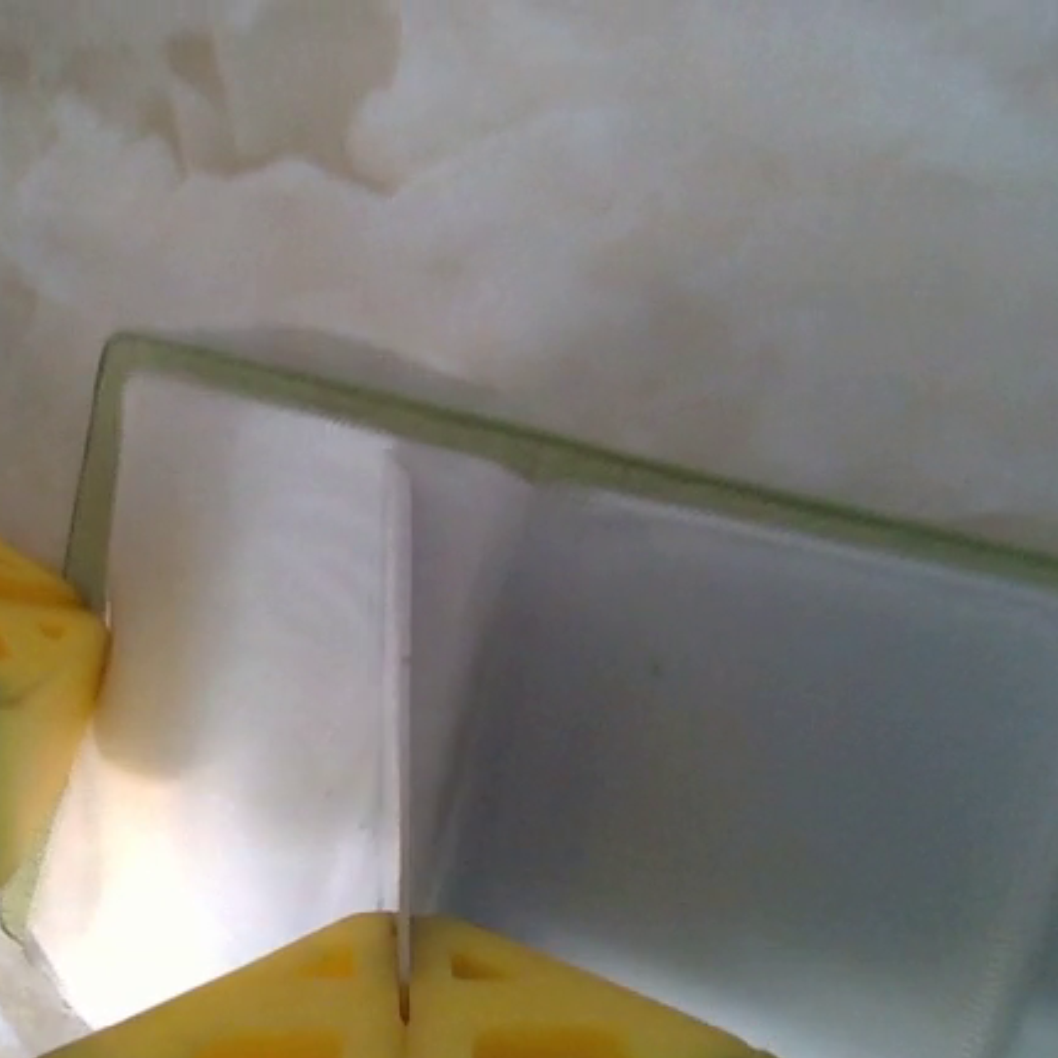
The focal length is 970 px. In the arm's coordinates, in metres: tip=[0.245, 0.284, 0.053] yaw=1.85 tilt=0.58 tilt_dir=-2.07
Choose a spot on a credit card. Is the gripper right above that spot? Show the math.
Credit card: pixel (400, 667)
Where the gripper would land: (529, 845)
Error right in the image ~ -0.017 m
Error up in the image ~ 0.025 m
Image right, in the arm's axes = (cos(yaw), sin(yaw)) = (cos(1.85), sin(1.85)) = (-0.276, 0.961)
Image up, in the arm's axes = (-sin(yaw), cos(yaw)) = (-0.961, -0.276)
Move = error right * image right + error up * image up = -0.017 * (-0.276, 0.961) + 0.025 * (-0.961, -0.276) = (-0.019, -0.023) m
New position = tip + move = (0.245, 0.284) + (-0.019, -0.023) = (0.226, 0.261) m
Distance to move = sqrt((-0.019)**2 + (-0.023)**2) = 0.030 m
Lined up (within 0.02 m)? 0.030 >= 0.02, so no
